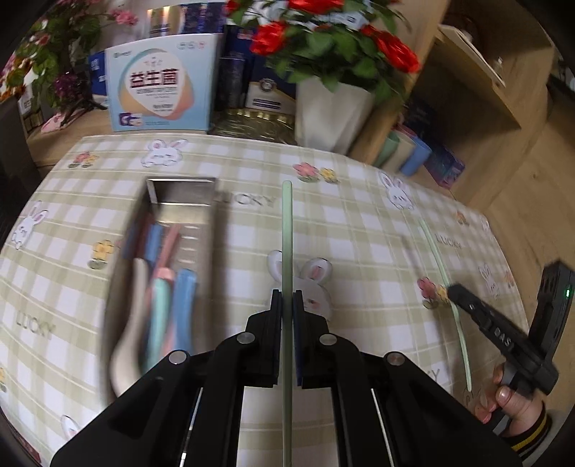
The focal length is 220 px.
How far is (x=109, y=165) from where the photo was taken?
0.281m

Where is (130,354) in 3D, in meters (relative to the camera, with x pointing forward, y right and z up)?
(0.124, -0.122, -0.091)

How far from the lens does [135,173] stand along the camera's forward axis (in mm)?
282

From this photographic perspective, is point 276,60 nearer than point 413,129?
Yes

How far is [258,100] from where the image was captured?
0.551 metres

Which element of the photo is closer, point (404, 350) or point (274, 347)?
point (274, 347)

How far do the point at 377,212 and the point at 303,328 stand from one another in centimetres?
32.1

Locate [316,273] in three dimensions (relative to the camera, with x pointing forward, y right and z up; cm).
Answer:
(25.3, 3.6, -4.0)

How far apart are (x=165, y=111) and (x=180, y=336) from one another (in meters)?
0.473

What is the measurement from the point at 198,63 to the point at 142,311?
0.446m

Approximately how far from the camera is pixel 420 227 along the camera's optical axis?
36.7 centimetres

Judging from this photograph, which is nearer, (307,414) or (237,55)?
(307,414)

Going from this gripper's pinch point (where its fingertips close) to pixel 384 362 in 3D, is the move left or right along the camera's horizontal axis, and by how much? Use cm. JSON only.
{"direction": "right", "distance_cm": 3.2}

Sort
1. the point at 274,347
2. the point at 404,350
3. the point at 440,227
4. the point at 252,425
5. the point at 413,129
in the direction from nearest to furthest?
the point at 274,347, the point at 252,425, the point at 404,350, the point at 440,227, the point at 413,129

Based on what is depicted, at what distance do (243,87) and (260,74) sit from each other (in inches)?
2.27

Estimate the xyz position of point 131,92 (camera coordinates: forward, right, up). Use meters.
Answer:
(0.324, -0.349, 0.332)

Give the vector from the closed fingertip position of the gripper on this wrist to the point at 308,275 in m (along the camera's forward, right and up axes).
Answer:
(0.118, 0.026, -0.007)

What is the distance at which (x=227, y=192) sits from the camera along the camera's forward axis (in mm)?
299

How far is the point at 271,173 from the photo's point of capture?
0.348m

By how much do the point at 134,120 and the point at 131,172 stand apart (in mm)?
238

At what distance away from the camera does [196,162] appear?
0.326 metres

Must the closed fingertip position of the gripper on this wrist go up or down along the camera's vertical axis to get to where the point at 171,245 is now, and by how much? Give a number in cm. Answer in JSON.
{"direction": "up", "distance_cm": 2.7}

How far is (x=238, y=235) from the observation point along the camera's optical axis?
26.0 cm

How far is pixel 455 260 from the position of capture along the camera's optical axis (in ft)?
1.112

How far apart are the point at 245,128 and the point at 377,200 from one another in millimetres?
349

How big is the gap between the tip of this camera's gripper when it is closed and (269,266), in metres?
0.115

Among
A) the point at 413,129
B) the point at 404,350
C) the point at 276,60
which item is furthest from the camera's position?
the point at 413,129
